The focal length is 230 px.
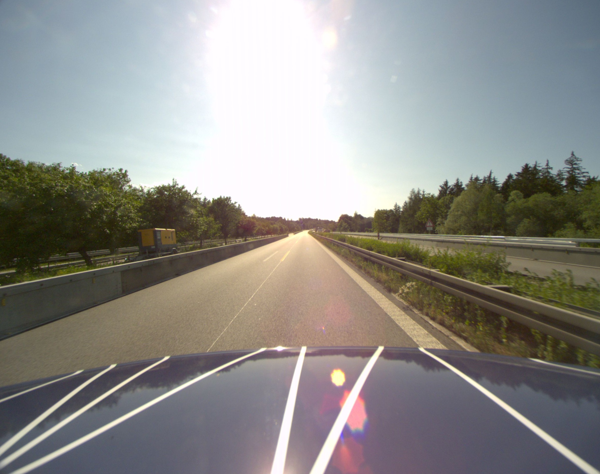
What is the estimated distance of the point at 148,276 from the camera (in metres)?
6.95

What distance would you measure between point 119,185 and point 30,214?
119ft

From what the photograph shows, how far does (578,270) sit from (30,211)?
2293cm

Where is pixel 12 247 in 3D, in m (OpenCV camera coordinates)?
(-12.30, 0.46, 9.99)

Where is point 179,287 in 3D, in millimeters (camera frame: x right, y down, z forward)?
(-3765, 1575, 7240)

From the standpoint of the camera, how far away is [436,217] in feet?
125

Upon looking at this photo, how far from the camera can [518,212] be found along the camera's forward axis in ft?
122

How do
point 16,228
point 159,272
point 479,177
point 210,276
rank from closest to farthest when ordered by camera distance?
point 159,272 → point 210,276 → point 16,228 → point 479,177

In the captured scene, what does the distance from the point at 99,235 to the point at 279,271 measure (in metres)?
10.7

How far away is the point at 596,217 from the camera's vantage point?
24.6 m

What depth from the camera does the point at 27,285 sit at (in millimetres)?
7825

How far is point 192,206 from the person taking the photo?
2052 cm

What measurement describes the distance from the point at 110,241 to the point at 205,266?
7.57 meters

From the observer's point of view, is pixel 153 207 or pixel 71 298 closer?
pixel 71 298

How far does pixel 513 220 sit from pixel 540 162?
166 feet

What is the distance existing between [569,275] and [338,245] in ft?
35.2

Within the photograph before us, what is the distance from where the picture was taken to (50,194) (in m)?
9.93

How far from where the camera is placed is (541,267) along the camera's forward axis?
9820 mm

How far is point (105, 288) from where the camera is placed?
5.48m

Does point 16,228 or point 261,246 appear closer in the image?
point 16,228

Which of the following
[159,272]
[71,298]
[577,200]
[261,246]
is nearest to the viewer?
[71,298]

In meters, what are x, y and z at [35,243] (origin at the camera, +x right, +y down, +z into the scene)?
(-11.82, 0.29, 10.43)

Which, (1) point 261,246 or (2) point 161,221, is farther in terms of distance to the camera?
(1) point 261,246
